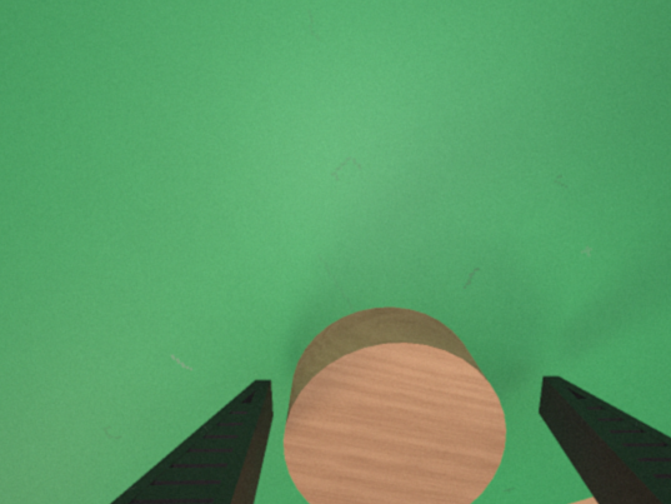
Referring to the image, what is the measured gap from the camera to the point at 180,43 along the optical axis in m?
0.09

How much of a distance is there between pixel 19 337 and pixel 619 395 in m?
0.17

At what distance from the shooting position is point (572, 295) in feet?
0.36

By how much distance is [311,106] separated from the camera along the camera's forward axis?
0.10m

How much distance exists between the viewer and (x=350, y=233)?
4.17 inches

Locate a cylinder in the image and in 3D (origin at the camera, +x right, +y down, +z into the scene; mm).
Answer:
[391, 423], at (13, 40, 97)

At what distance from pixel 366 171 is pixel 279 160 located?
21mm

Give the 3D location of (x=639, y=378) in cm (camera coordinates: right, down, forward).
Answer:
(8.7, 3.6, 11.8)

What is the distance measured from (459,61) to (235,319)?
3.33 inches

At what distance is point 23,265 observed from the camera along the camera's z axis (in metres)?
0.11

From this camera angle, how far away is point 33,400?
11.7 cm

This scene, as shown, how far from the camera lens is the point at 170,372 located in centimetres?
11.6

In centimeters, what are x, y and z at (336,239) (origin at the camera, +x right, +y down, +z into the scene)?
(0.0, -0.3, 10.6)

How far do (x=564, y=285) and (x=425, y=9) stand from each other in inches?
3.05

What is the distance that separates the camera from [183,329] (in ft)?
0.37
